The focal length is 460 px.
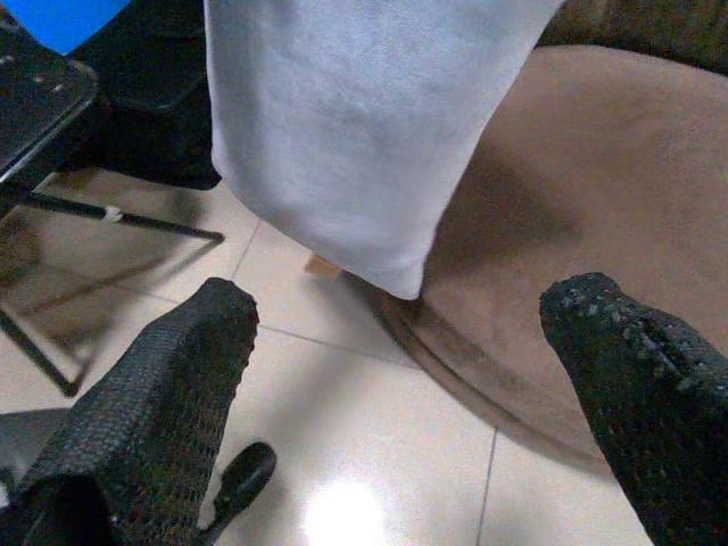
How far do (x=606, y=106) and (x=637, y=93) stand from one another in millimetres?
55

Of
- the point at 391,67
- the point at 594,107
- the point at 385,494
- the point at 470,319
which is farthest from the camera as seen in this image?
the point at 385,494

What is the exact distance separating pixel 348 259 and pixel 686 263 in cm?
33.6

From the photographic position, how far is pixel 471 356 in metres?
0.490

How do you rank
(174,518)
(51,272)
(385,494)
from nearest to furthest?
(174,518) → (385,494) → (51,272)

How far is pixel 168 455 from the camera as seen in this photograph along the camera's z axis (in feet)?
0.212

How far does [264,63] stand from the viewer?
0.968 ft

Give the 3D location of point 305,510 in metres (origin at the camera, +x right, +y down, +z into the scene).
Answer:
(-0.100, 0.389, 0.734)

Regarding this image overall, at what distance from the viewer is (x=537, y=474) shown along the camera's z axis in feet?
2.384

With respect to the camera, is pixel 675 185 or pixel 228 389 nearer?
pixel 228 389

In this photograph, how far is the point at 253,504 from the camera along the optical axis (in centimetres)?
73.8

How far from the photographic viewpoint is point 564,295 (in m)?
0.095

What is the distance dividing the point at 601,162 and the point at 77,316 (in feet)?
3.257

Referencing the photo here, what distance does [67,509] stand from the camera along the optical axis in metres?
0.053

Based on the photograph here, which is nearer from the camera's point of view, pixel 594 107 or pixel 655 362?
pixel 655 362

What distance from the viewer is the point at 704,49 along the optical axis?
2.035 ft

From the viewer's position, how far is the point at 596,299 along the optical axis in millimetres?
86

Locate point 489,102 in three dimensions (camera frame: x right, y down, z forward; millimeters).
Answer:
(77, -104, 288)

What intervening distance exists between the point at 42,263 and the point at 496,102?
1.107m

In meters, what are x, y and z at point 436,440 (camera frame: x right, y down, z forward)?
(0.115, 0.288, 0.763)

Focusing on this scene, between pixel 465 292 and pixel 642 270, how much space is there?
174mm

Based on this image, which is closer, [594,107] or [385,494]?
[594,107]
